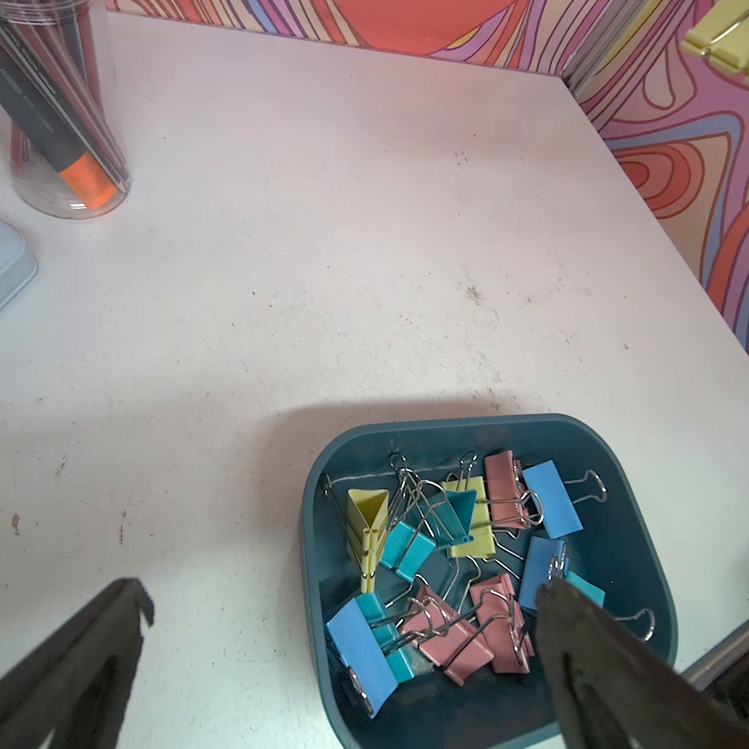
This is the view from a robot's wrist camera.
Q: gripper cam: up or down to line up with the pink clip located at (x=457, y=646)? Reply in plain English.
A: Camera frame says down.
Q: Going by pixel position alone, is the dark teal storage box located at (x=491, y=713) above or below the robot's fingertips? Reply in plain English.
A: In the frame, the dark teal storage box located at (x=491, y=713) is below the robot's fingertips.
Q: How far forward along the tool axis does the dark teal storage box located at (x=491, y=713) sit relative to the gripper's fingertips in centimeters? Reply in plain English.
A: 6.5 cm ahead.
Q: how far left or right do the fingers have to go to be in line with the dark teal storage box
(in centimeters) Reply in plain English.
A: That's 8.6 cm to the right.
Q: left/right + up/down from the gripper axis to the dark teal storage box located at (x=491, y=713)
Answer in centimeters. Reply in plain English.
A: It's 8.6 cm to the right and 17.9 cm down in the gripper's frame.
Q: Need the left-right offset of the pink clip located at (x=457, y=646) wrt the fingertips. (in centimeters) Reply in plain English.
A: 7.7 cm to the right.
